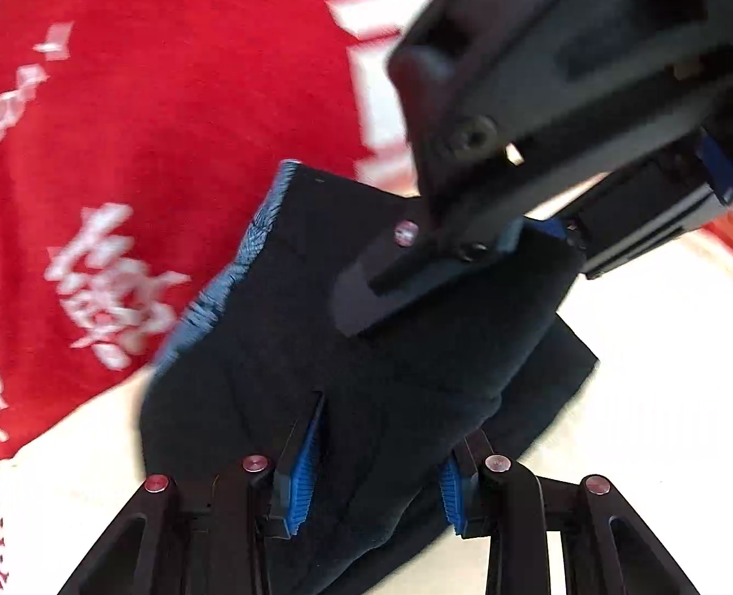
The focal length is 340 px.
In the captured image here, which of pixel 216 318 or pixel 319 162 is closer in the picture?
pixel 216 318

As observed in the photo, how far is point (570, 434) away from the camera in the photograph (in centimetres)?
18.2

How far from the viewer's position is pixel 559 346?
0.175 metres

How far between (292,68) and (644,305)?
13.53 inches

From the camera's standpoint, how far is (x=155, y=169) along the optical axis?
0.205m

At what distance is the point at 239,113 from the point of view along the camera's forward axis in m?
0.210

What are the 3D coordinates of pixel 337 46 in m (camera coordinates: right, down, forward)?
(-0.024, -0.195, 0.206)

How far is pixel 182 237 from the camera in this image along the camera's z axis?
24.3 cm

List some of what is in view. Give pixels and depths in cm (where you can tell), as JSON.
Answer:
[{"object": "pale table", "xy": [677, 377]}, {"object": "red cloth", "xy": [158, 104], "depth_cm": 17.9}, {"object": "dark navy pants", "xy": [278, 322], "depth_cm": 16.7}]

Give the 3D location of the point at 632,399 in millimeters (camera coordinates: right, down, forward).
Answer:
(193, 72, 180)

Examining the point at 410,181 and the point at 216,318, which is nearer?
the point at 216,318

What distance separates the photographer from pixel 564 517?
60 mm

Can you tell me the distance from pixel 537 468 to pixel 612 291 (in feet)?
0.538

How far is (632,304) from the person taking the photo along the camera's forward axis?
0.221 m

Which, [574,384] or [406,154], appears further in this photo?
[406,154]

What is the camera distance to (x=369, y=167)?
280mm

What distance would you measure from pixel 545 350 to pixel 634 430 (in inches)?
4.11

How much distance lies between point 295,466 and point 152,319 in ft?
0.853
